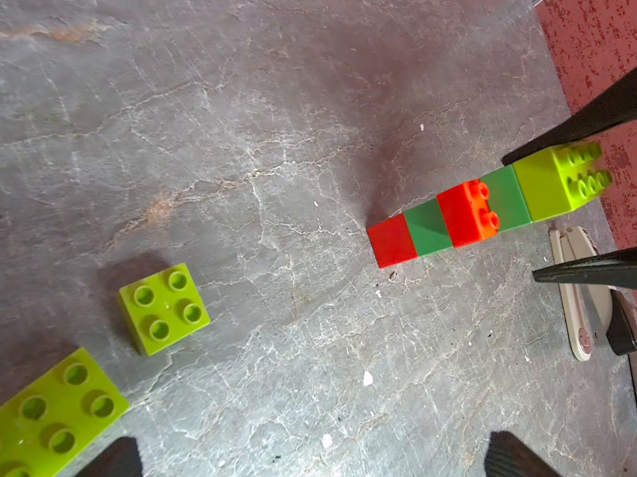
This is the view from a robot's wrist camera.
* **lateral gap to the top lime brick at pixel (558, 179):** Right 12.0 cm.
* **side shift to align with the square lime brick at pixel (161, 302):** Left 7.2 cm.
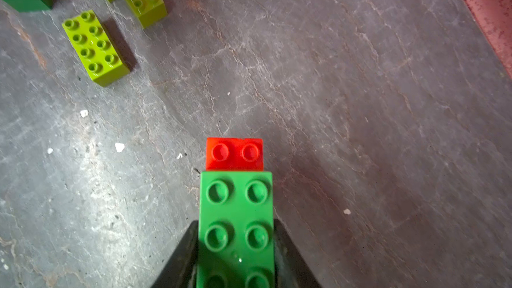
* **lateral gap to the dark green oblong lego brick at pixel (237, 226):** Right 0.1 cm.
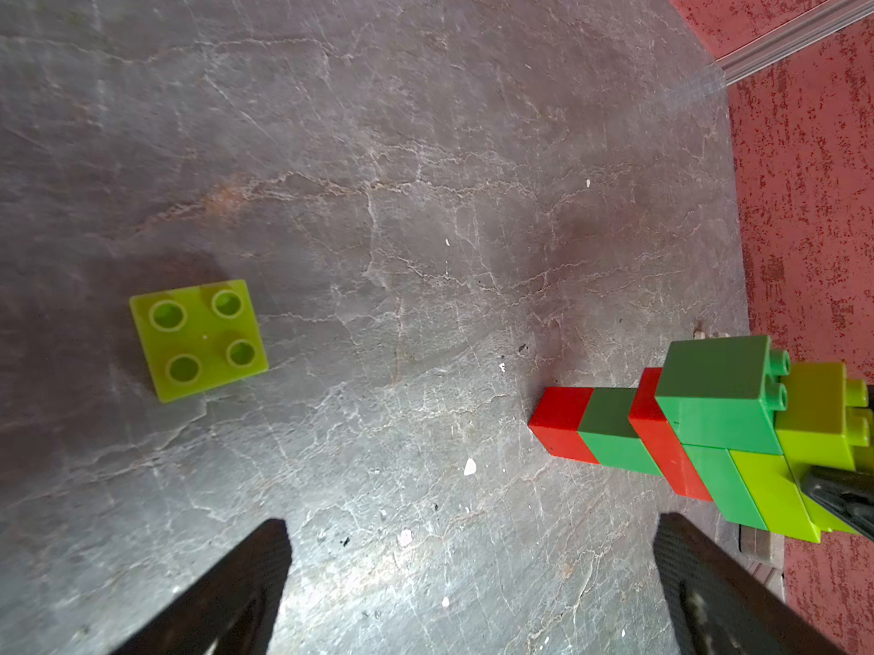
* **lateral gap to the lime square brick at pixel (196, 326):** Left 8.9 cm.
